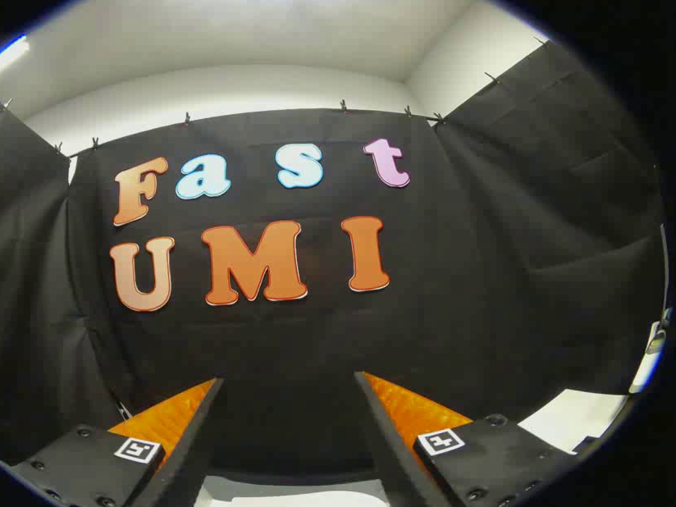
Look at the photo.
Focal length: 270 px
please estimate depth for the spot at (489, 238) I'd estimate 45.8 inches.
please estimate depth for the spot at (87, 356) I'd estimate 26.2 inches.
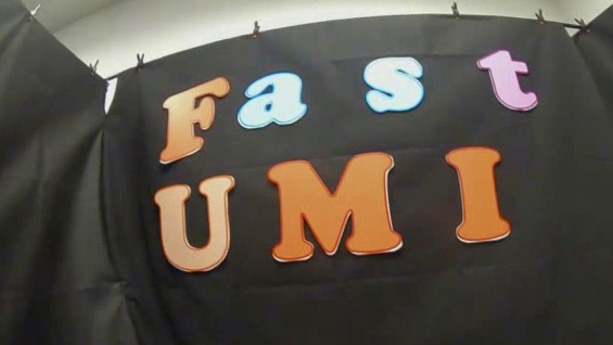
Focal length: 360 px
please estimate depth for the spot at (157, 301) I'd estimate 44.1 inches.
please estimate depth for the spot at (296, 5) I'd estimate 67.6 inches.
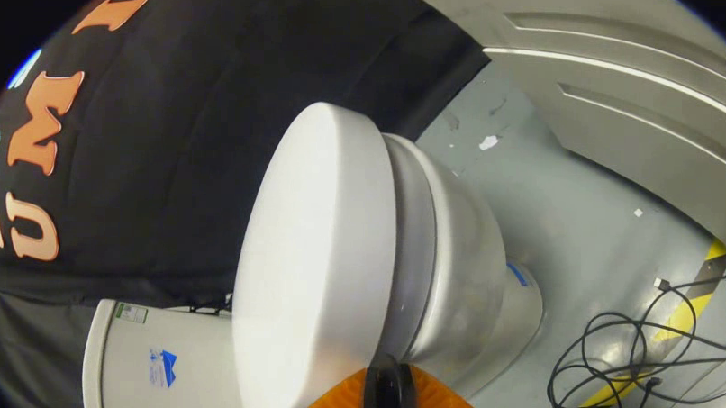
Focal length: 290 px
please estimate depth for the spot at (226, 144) I'd estimate 26.2 inches.
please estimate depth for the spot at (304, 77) I'd estimate 24.9 inches.
